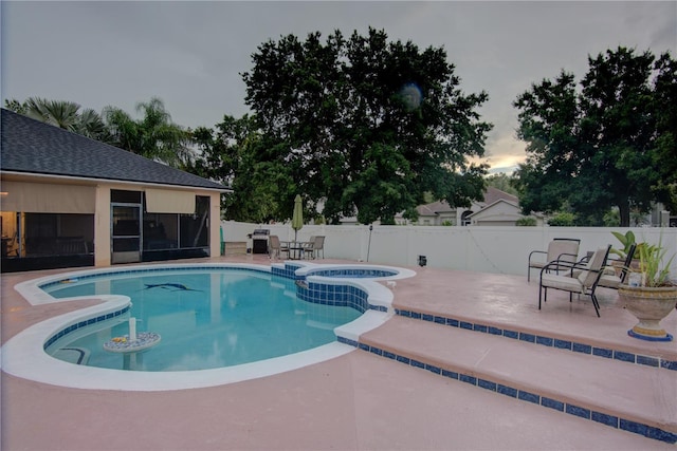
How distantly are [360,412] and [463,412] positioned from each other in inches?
30.9

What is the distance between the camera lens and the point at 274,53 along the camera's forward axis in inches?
681

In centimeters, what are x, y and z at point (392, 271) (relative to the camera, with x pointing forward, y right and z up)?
(955, 147, -126)

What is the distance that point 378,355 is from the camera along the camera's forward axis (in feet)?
12.5

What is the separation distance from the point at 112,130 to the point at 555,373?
22449 millimetres

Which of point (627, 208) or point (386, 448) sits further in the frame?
point (627, 208)

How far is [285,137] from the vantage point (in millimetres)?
17766

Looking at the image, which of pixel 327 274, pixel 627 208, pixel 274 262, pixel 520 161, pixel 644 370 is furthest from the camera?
pixel 520 161

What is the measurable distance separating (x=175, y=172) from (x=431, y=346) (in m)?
13.1

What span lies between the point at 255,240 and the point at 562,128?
52.1 ft

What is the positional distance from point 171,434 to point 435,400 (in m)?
1.93

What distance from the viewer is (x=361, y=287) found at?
667 cm

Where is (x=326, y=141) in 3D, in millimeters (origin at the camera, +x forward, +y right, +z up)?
(16828, -580, 4035)

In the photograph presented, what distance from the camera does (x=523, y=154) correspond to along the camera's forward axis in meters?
20.9

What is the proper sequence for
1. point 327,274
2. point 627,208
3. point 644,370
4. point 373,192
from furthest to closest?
1. point 627,208
2. point 373,192
3. point 327,274
4. point 644,370

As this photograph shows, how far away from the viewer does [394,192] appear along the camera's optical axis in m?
14.2

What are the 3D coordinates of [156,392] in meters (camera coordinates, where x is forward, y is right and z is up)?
(2.90, -1.50, -1.38)

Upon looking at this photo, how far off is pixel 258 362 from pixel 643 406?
3.15 meters

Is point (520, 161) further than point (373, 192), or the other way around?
point (520, 161)

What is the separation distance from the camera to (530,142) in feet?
65.4

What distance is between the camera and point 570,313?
464 cm

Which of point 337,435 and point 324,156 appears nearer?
point 337,435

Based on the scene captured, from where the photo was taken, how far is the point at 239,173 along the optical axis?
22.0 metres
